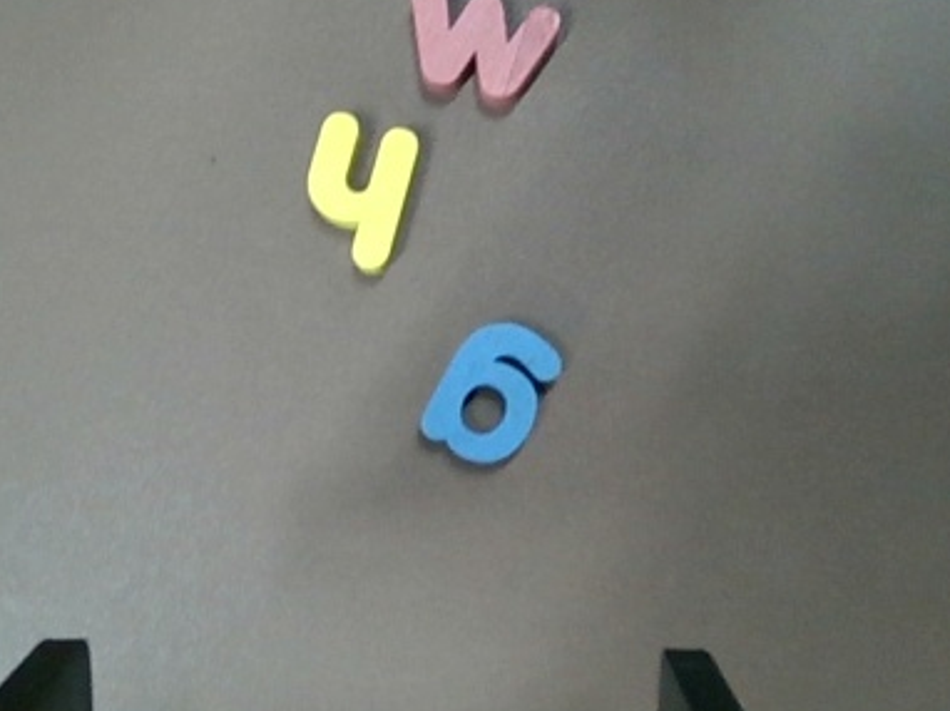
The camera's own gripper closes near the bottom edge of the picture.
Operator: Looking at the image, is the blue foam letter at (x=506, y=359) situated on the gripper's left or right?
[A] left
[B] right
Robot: [B] right
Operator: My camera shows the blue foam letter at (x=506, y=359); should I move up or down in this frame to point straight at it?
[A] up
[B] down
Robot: [A] up
